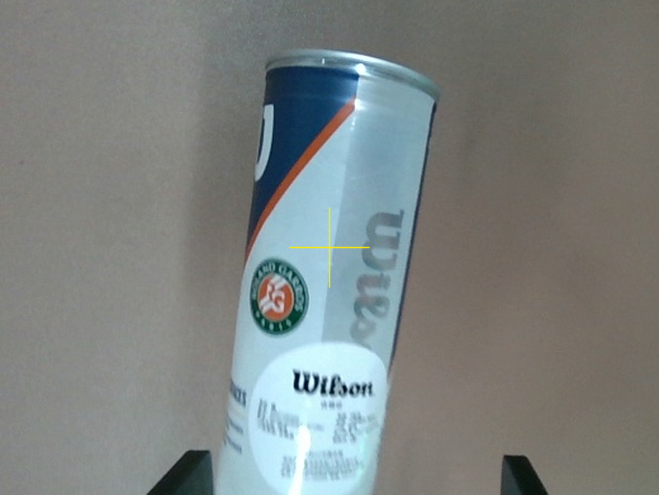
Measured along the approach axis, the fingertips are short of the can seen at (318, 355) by 3.1 centimeters.
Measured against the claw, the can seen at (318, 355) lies left.
